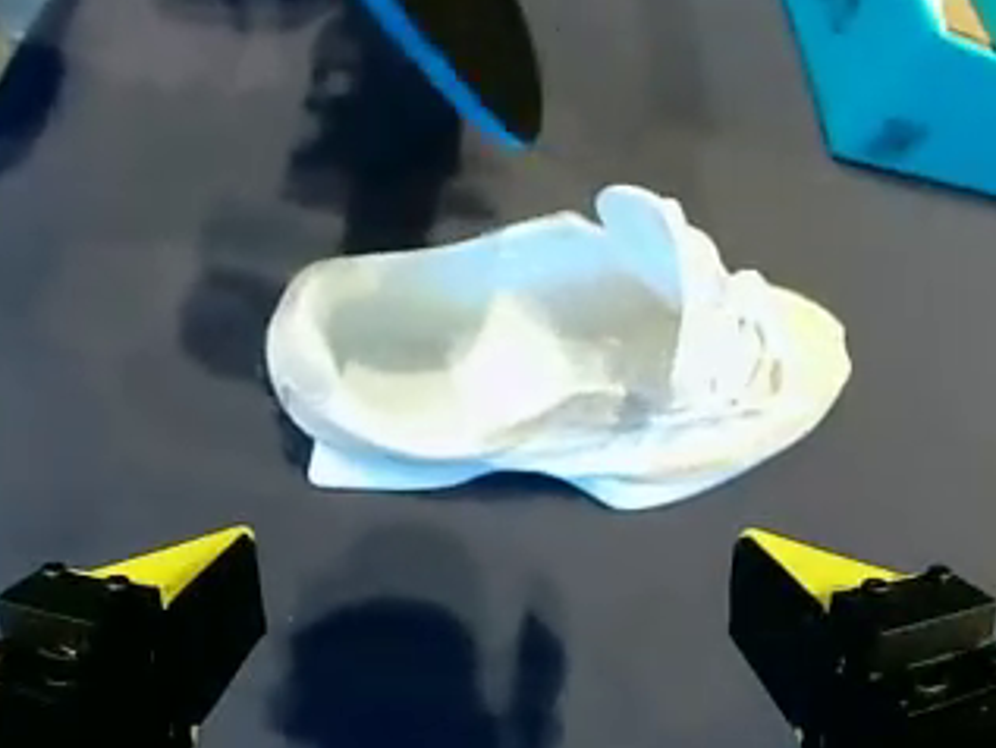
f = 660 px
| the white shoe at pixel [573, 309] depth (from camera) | 27.4 centimeters |
